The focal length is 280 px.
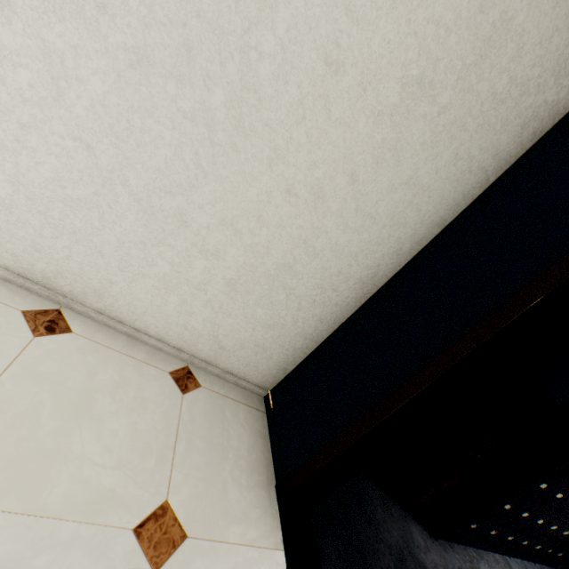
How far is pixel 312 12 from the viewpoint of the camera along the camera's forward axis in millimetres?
1105

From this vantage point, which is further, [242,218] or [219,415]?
[219,415]

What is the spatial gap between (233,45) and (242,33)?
2.1 inches

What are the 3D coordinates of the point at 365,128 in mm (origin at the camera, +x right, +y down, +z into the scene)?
(385, -737, 1345)

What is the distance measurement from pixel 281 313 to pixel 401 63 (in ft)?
4.51

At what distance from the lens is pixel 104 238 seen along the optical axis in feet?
4.52

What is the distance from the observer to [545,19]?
49.5 inches

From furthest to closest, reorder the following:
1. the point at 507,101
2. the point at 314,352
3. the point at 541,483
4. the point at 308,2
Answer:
the point at 541,483
the point at 314,352
the point at 507,101
the point at 308,2

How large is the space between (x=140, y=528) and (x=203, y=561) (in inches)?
11.0

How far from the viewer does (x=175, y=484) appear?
1.23 meters

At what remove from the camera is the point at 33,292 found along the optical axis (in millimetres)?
1433

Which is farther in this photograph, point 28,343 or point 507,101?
point 507,101

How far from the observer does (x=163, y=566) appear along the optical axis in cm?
100

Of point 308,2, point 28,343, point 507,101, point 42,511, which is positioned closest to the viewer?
point 42,511

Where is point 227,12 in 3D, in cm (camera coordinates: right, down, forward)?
(-21, -102, 106)

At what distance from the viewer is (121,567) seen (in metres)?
0.93

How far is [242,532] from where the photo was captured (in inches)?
50.3

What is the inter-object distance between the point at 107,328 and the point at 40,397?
1.67ft

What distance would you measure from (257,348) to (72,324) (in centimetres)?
103

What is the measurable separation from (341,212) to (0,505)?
1.70 meters

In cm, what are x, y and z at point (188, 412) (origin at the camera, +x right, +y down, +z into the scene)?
(-52, 70, 155)

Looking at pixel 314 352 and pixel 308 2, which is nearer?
pixel 308 2

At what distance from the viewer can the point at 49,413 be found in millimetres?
1102
